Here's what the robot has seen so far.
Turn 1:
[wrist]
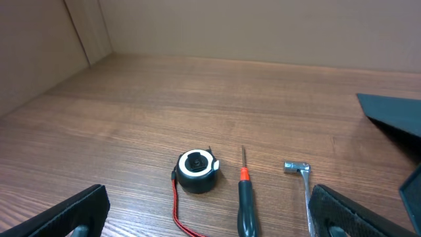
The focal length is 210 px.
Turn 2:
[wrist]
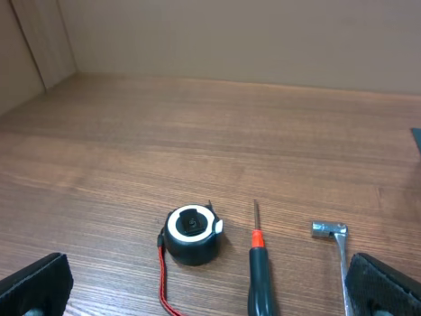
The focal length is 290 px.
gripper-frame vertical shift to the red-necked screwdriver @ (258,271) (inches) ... down: 4.7
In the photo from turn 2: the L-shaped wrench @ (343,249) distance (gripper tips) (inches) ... 8.9
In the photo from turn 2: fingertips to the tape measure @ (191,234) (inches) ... 6.8
